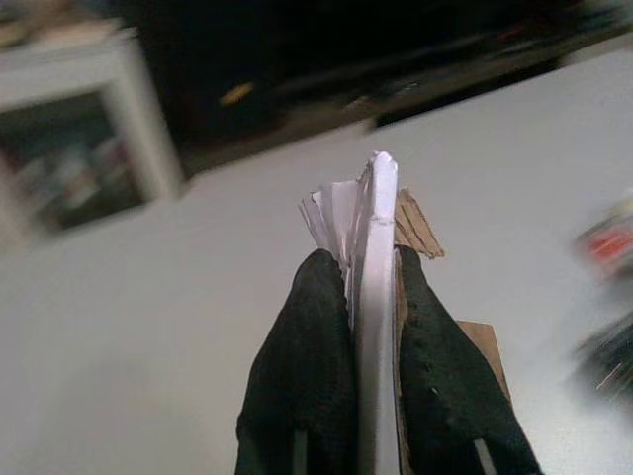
The camera's distance to point (x=425, y=322) comes out to 69 mm.
Between point (x=612, y=420) and point (x=302, y=367), the lens is nearest to point (x=302, y=367).
Point (x=273, y=37) is at a depth of 839 mm.
Point (x=611, y=241) sits deeper in the scene than point (x=378, y=359), by 247 mm.
In this image, the depth of point (x=589, y=284) is roughly 285 mm.
The distance from point (x=302, y=367) to point (x=611, y=241) is 341 mm.
